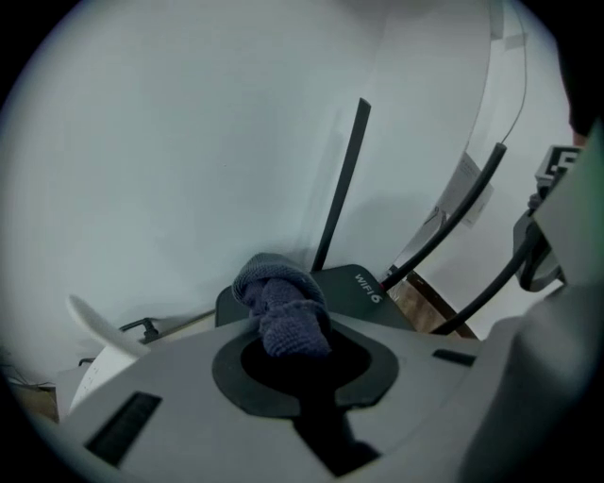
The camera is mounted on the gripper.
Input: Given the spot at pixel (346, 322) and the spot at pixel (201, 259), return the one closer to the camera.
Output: spot at pixel (346, 322)
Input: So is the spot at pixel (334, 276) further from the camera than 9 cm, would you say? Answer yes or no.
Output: Yes
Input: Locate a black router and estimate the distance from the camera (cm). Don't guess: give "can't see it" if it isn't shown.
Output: (358, 284), 15.4 cm
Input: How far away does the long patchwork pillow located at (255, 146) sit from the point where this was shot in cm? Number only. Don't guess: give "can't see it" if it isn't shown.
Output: can't see it
